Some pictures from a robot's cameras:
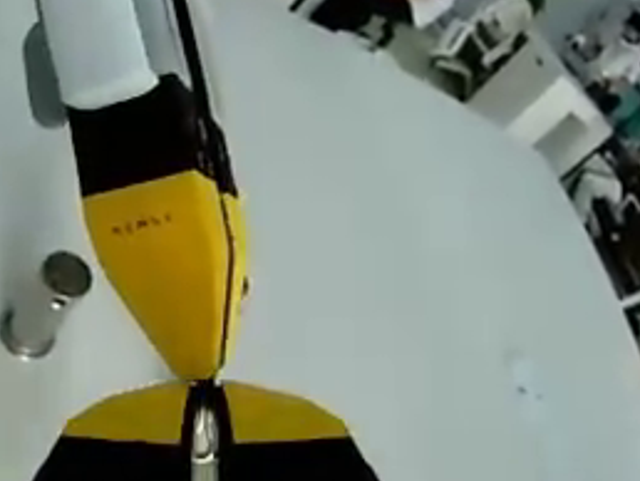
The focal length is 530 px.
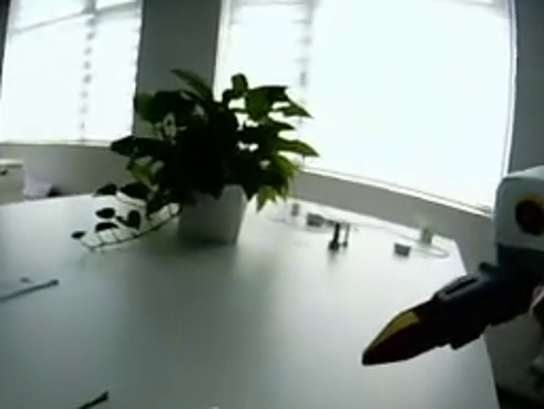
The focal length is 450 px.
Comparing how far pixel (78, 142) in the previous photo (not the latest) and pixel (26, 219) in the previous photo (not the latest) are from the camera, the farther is pixel (26, 219) in the previous photo (not the latest).
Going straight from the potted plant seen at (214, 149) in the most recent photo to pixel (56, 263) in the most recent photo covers 38.7 cm.
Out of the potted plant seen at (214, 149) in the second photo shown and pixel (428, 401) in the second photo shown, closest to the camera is pixel (428, 401) in the second photo shown.
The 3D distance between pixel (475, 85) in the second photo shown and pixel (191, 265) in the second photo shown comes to 218.1 cm.
